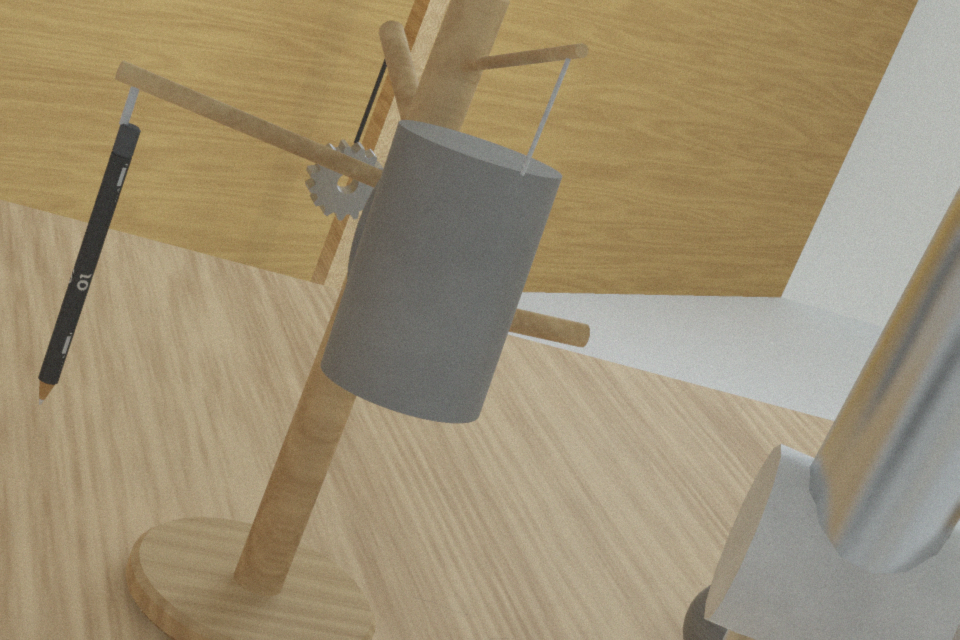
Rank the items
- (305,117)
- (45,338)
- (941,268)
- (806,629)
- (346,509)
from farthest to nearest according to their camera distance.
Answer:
(305,117) → (45,338) → (346,509) → (806,629) → (941,268)

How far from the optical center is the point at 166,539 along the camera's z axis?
77.8cm

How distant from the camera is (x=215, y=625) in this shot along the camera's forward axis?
0.725 metres

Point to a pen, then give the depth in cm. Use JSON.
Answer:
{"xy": [88, 257], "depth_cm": 68.2}

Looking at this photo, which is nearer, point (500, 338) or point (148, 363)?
point (500, 338)

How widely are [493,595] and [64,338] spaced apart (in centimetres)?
29.3

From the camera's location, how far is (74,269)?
685mm

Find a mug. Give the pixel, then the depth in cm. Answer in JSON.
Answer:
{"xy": [437, 272], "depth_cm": 61.7}

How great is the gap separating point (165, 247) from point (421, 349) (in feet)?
1.992

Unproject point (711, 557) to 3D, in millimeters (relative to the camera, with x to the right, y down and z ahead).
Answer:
(142, 146, 1043)

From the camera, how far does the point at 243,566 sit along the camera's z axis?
763mm

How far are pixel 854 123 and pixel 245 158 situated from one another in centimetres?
272.4

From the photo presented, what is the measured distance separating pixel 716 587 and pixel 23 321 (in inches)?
19.18

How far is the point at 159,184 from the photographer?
3683 millimetres

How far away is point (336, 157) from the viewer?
0.698m

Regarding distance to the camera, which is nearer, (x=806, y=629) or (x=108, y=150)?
(x=806, y=629)

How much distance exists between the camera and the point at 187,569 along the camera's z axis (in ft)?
2.493

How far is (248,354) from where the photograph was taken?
1065mm

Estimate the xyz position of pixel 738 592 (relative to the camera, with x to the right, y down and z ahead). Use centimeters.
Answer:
(9.6, 10.1, 63.1)
